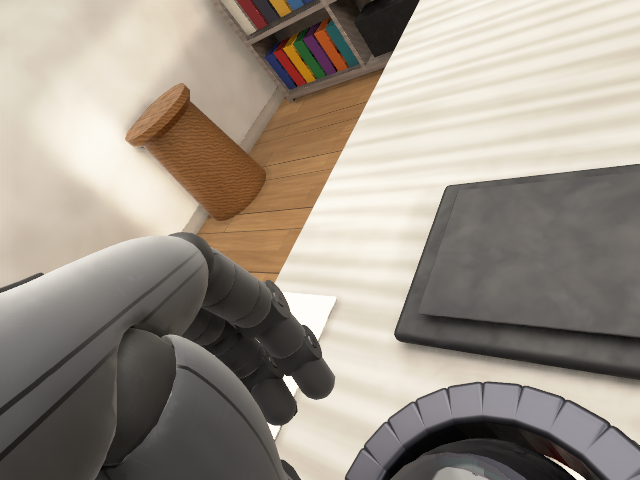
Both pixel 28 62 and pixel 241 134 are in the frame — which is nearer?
pixel 28 62

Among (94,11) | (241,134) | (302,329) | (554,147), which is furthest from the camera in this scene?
(241,134)

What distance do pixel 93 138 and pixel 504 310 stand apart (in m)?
2.455

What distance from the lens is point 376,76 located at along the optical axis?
2668 mm

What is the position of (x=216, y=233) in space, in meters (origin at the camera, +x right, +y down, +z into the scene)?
(-0.613, -0.039, 2.630)

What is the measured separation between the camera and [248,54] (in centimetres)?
312.0

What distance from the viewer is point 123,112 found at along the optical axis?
2.472 meters

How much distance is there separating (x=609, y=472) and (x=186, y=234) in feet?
0.591

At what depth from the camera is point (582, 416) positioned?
18.6 cm

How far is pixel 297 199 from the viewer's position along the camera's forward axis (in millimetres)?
2327

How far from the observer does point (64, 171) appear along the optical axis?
224.8 cm

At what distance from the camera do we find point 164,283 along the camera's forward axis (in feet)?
0.329

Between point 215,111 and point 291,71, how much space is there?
1.907 feet

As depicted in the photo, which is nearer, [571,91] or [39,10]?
[571,91]

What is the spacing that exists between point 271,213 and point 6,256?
4.134ft

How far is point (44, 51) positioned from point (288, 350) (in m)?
2.618

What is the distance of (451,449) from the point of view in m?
0.193

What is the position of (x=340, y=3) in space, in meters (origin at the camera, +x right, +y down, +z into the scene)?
(0.116, -1.342, 2.518)

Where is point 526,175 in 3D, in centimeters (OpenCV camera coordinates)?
(24.5, -7.7, 52.7)

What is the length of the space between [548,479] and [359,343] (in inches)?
13.93

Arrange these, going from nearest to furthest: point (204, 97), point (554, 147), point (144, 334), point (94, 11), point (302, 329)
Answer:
point (144, 334) < point (302, 329) < point (554, 147) < point (94, 11) < point (204, 97)

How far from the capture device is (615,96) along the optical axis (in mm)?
522

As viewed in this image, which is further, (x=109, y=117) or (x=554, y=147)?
(x=109, y=117)
